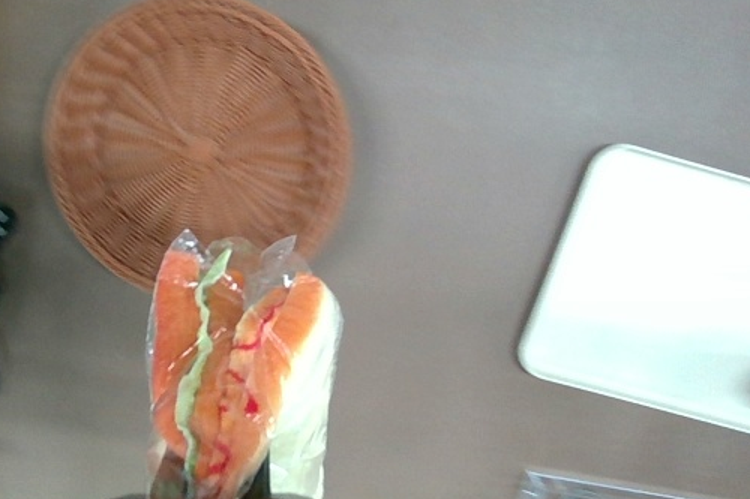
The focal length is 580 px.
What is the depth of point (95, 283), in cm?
64.7
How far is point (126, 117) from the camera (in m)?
0.592
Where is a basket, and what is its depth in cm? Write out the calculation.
Position in the image: (198, 120)
Opposite edges: (47, 163), (342, 106)
Span in pixels = √((342 − 47)² + (163 − 106)²) = 300 px
Physical span ≈ 29.1 cm
Depth = focal length × physical span / span in pixels = 580 × 29.1 / 300 = 56.3 cm
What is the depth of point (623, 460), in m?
0.668
